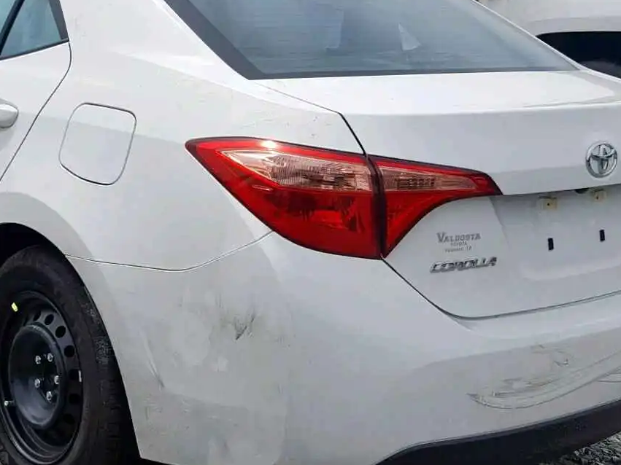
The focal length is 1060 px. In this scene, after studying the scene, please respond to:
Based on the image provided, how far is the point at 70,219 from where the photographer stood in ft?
7.99

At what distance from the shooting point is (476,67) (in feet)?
9.09

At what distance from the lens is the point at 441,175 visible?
220cm

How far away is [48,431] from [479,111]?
4.43 feet

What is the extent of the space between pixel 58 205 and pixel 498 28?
59.0 inches

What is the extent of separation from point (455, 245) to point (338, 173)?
1.00ft

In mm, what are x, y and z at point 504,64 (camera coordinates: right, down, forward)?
(516, -450, 2876)

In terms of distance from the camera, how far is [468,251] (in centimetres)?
227

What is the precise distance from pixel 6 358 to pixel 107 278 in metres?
0.62

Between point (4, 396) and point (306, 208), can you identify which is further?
point (4, 396)

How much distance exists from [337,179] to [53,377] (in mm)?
1013

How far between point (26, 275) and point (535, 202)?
1.24 meters

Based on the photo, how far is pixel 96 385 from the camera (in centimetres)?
246

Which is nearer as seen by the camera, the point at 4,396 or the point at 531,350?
the point at 531,350

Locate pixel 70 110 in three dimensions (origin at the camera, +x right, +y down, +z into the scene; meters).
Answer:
(-0.59, -0.30, 2.54)

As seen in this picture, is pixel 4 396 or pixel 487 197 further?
pixel 4 396

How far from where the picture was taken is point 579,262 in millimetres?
2475

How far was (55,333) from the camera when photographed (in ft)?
8.59

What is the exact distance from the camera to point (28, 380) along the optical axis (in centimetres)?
277

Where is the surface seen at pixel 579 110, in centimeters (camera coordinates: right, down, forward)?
(61, -28, 247)

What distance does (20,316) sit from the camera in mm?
2744
